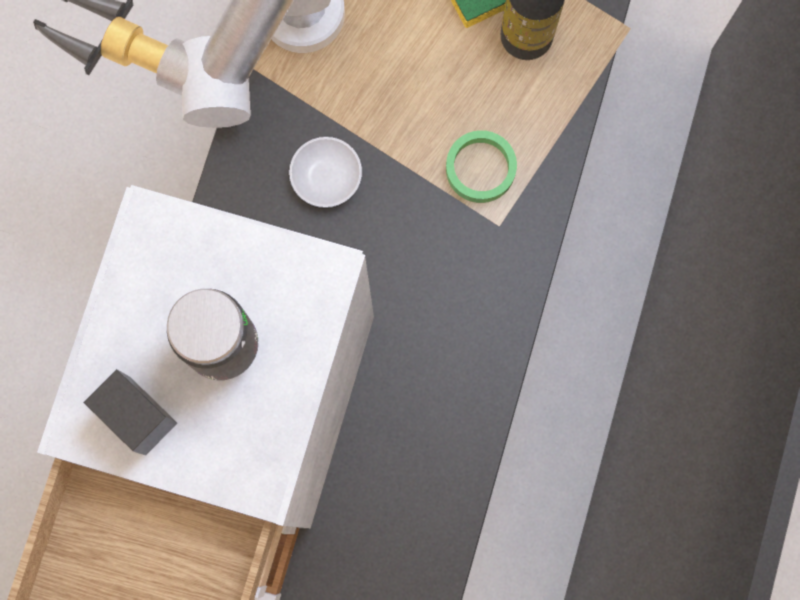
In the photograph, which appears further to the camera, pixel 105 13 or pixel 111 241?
pixel 105 13

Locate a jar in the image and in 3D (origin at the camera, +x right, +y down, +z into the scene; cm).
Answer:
[212,334], at (-18.1, 3.3, 129.9)

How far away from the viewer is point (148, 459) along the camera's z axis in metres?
1.405

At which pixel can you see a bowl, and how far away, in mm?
[325,172], 1875 mm

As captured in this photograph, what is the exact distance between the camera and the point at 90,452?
140.7 cm

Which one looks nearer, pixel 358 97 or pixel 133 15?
pixel 358 97

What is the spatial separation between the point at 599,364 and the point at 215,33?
1172mm

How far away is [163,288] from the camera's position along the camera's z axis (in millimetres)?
1436

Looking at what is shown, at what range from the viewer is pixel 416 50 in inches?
75.17

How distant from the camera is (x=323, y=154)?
1.876 meters

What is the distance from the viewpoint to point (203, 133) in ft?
8.851

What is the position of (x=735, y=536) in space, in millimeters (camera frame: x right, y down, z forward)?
(337, 237, 1353)

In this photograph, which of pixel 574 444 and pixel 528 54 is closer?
pixel 528 54

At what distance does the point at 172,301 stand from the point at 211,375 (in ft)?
0.363

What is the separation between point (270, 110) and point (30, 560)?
29.54 inches

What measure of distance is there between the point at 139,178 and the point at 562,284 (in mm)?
864

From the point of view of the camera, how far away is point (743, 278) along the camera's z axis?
5.572 feet

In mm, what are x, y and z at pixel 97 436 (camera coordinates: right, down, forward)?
(-316, 143, 1409)

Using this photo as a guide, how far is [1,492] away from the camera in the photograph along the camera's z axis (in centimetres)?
257.6
